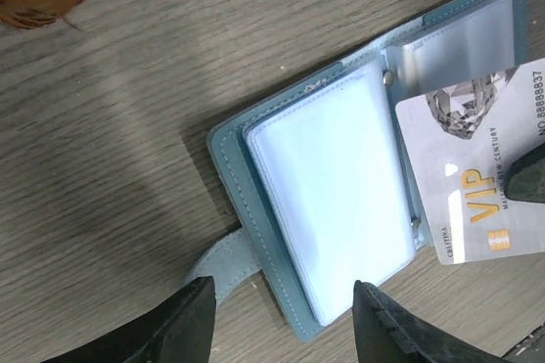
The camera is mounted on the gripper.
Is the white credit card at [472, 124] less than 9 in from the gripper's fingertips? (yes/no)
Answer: Yes.
